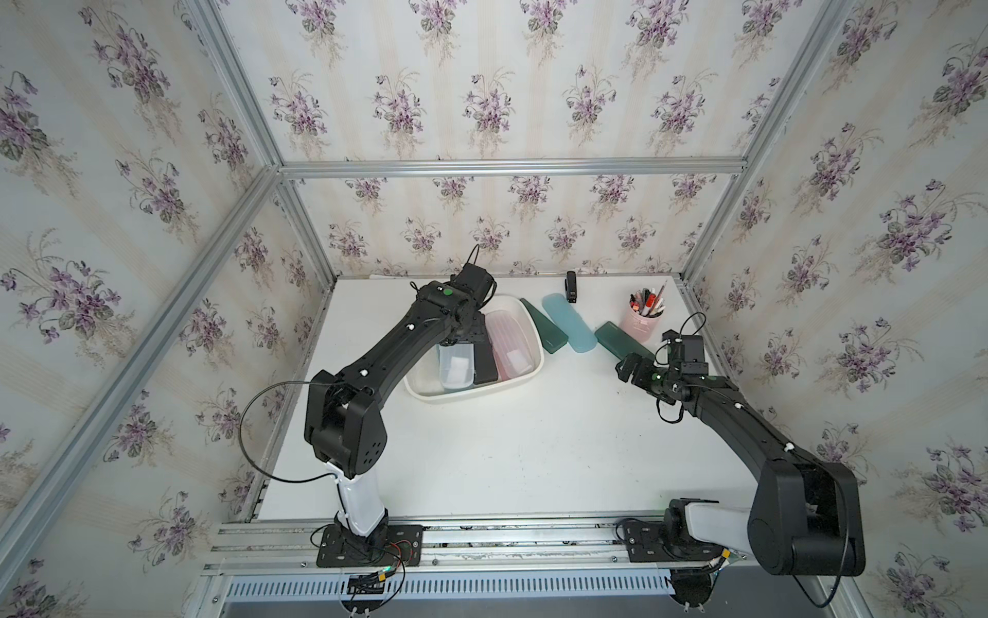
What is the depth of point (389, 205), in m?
1.068
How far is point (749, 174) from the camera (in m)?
0.973
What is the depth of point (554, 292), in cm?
119.7
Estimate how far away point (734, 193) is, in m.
1.021
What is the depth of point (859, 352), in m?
0.714
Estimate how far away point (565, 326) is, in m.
1.089
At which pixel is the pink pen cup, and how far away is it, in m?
(646, 307), 1.015 m
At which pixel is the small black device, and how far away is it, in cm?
(570, 285), 117.0 cm
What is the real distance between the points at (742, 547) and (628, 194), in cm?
85.9
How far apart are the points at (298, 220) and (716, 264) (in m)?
1.234
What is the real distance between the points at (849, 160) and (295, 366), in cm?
137.0
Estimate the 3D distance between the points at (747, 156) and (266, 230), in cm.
121.6
